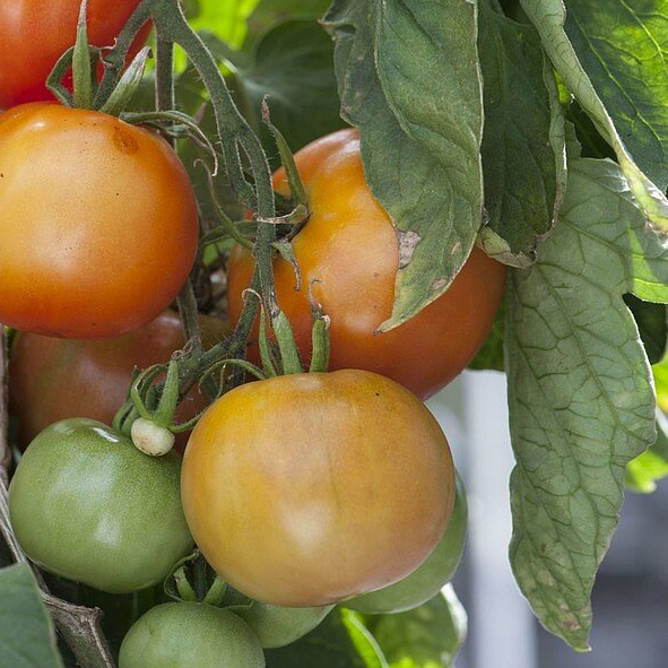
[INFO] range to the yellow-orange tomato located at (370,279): 51.4 cm
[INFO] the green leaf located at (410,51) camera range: 50.9 cm
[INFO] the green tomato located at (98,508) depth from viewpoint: 49.4 cm
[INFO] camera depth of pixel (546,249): 53.3 cm
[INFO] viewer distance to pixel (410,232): 50.5 cm
